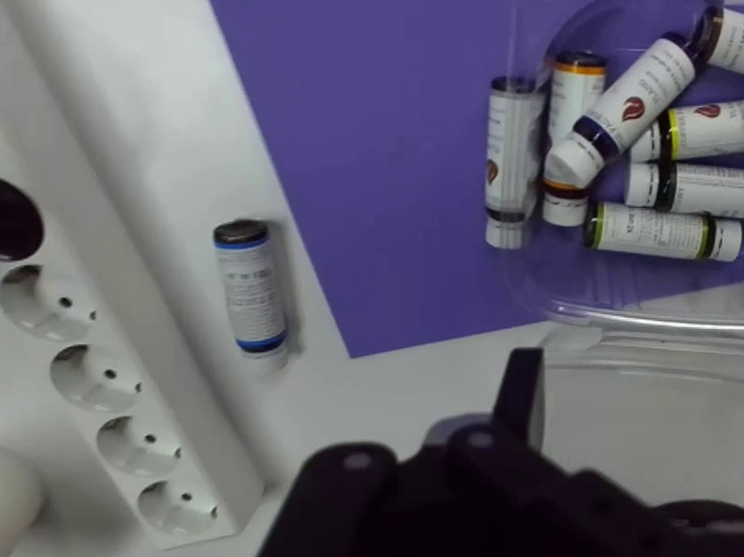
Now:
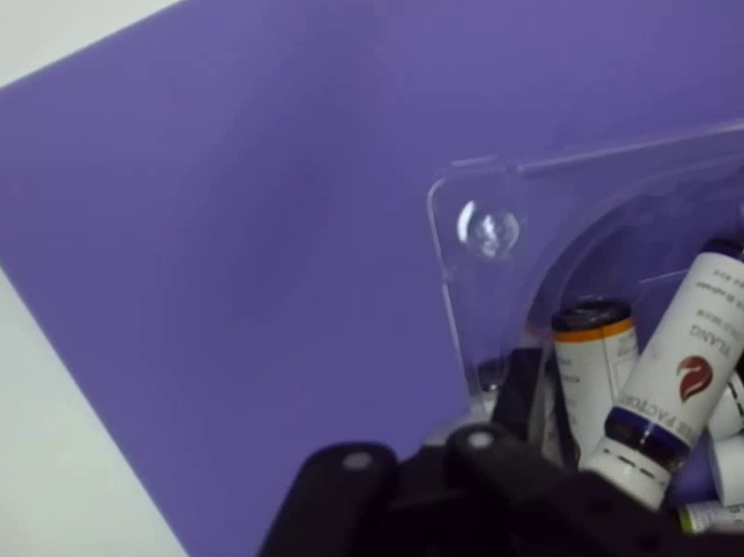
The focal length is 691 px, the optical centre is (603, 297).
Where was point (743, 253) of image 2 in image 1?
[685, 45]
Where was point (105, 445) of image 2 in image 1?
[235, 54]
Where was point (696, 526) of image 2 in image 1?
[607, 209]
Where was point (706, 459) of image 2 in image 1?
[624, 171]
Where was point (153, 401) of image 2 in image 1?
[275, 33]
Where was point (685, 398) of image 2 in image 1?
[624, 119]
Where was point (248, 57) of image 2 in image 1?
out of view
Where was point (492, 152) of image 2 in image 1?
out of view
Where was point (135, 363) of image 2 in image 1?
[268, 2]
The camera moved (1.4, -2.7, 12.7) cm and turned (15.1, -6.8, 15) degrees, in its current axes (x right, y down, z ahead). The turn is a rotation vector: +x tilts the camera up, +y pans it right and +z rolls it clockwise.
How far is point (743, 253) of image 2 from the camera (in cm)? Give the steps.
Match in image 1: (685, 45)
Lens distortion: small
With the camera's turn undone = (685, 45) rotated by (-15.1, 6.8, -15) degrees = (719, 211)
Disparity in y = 211 - 253 = -42 px
Pixels from centre = 211 - 297 = -86 px
Depth = (focal length * move down - pixels from centre * move ahead) / disparity = (691 * (-2.7) - (-86) * 12.7) / (-42) = (-1865.7 - (-1092.2)) / (-42) = -773.5 / (-42) = 18.4 cm
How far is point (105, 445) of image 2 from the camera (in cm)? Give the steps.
Match in image 1: (235, 54)
Lens distortion: small
With the camera's turn undone = (235, 54) rotated by (-15.1, 6.8, -15) degrees = (323, 334)
Disparity in x = 323 - 105 = 218 px
Pixels from centre = 323 - 603 = -280 px
Depth = (focal length * move right - pixels from centre * move ahead) / disparity = (691 * 1.4 - (-280) * 12.7) / 218 = (967.4 - (-3556)) / 218 = 4523.4 / 218 = 20.7 cm
